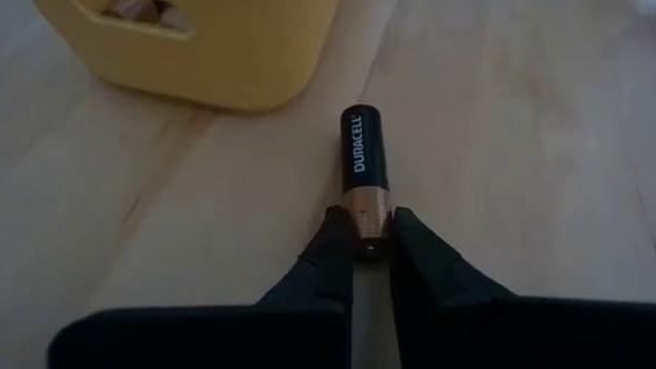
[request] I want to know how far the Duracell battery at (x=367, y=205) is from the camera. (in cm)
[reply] 10.2 cm
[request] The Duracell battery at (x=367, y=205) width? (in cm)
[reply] 1.3 cm
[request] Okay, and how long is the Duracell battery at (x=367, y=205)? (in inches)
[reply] 1.9 in
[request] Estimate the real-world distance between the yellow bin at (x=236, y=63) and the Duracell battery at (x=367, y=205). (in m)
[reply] 0.055 m
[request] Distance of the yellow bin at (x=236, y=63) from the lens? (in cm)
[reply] 10.9 cm
